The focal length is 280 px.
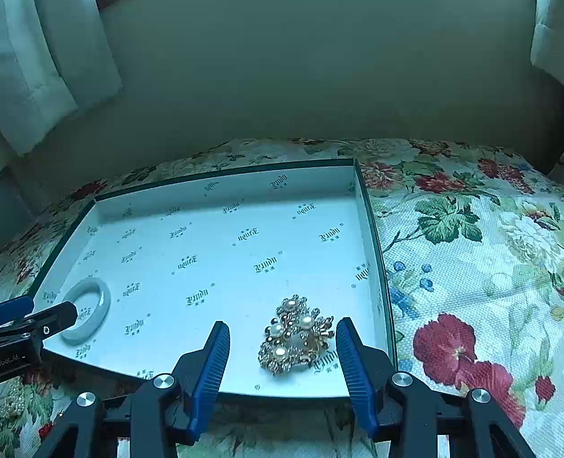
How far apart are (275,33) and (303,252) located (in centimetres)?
36.7

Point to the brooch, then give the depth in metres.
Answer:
(295, 336), 0.157 metres

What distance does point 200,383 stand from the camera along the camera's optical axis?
0.234ft

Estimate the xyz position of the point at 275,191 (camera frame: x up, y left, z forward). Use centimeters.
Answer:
(3.8, 0.6, 28.4)

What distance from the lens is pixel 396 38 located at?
0.347 metres

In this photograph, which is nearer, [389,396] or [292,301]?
[389,396]

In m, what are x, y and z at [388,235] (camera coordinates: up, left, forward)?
(-0.004, -0.090, 0.224)

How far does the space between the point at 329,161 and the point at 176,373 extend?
0.229 metres

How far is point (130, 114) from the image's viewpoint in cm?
44.9

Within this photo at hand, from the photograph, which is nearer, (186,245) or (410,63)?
(186,245)

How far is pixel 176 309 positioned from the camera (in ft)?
0.645

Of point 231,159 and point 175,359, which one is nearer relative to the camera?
point 175,359

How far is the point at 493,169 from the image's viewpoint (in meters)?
0.315

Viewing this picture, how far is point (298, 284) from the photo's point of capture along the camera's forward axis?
0.648 feet

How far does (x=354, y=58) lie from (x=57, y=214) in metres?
0.630

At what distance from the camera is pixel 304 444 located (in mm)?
115

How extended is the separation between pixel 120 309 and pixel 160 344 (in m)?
0.062

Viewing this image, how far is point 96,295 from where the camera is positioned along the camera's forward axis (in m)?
0.221
